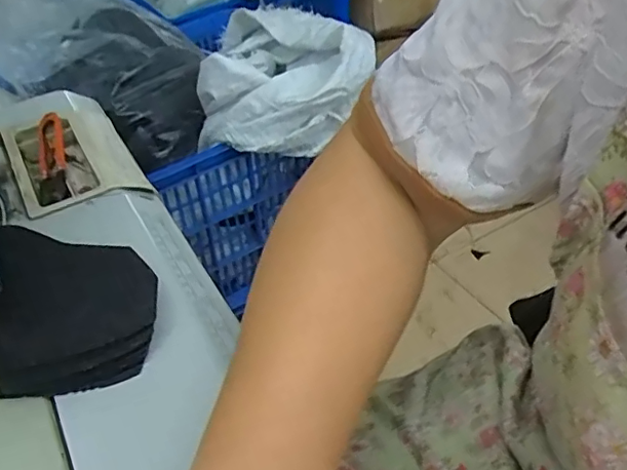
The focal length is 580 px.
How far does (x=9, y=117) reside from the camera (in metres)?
0.571

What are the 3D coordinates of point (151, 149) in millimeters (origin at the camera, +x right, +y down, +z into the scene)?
(-212, -112, 748)

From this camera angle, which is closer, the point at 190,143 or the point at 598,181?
the point at 598,181

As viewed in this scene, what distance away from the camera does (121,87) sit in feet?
2.409

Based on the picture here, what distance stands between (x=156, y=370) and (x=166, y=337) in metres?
0.022

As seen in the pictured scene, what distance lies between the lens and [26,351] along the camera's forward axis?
322 millimetres

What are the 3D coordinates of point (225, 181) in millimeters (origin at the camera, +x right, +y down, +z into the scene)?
(-121, -74, 789)

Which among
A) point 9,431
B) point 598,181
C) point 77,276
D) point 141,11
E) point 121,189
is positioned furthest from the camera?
point 141,11

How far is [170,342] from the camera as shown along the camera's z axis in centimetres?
35.7

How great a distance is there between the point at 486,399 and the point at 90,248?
1.038ft

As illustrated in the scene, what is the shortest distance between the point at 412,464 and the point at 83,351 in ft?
0.865

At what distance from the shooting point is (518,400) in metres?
0.432

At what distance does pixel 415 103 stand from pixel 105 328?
214 millimetres

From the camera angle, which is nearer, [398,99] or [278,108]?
[398,99]

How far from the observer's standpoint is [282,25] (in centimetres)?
89.4

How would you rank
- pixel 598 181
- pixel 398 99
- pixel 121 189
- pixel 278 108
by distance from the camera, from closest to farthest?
pixel 598 181
pixel 398 99
pixel 121 189
pixel 278 108

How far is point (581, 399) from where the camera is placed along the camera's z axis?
24.2 cm

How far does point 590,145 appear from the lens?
255 millimetres

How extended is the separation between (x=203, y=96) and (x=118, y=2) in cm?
18.7

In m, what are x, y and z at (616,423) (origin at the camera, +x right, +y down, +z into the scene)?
(0.111, 0.069, 0.225)

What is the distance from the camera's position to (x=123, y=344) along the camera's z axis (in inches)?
13.11

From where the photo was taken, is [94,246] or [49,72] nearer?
[94,246]

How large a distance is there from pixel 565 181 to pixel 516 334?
0.238 metres
